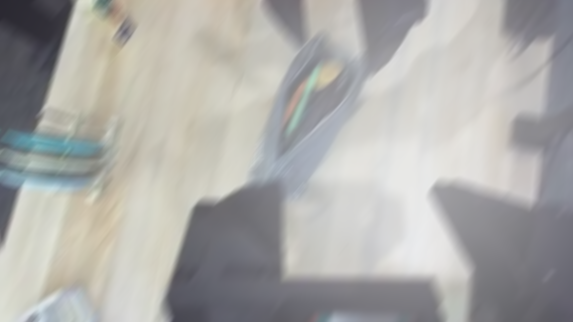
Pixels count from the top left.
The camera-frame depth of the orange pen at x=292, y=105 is 46 cm.
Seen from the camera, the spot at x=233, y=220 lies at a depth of 15 cm.
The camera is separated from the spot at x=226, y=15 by 53 cm.
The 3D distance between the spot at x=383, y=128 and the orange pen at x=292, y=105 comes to 14 cm.
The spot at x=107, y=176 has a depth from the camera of 51 cm.
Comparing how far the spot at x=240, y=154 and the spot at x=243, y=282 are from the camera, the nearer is the spot at x=243, y=282.
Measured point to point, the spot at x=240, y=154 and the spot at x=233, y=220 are 35 cm apart.
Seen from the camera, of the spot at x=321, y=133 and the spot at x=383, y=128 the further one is the spot at x=383, y=128.
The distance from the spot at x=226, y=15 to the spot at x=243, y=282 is 51 cm.
